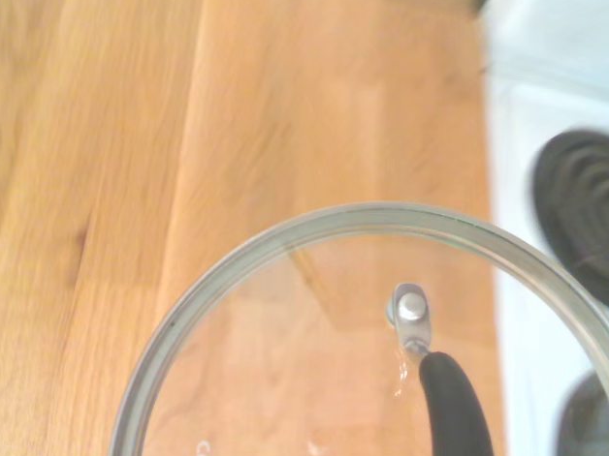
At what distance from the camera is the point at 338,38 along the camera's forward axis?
511 millimetres

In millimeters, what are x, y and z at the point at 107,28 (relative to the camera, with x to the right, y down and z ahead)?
(-150, -152, 451)

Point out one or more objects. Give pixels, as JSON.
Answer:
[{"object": "handle", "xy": [452, 408]}, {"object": "glass lid", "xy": [288, 364]}]

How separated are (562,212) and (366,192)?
183 mm

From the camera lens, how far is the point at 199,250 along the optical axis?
407 millimetres

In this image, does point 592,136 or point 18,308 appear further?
point 592,136

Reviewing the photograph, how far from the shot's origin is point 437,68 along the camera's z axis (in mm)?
528

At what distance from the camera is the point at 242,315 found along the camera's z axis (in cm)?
39.2

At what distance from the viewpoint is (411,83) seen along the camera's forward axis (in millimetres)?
513

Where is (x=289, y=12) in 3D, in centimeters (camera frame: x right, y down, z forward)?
(-1.3, -18.7, 50.6)

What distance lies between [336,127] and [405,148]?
0.061 metres

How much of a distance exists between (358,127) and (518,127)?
0.158 m

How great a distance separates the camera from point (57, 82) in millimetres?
425

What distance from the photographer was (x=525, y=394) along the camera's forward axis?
43.2 cm

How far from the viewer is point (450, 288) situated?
0.444 meters

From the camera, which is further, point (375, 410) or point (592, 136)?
point (592, 136)

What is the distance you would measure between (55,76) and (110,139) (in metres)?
0.061
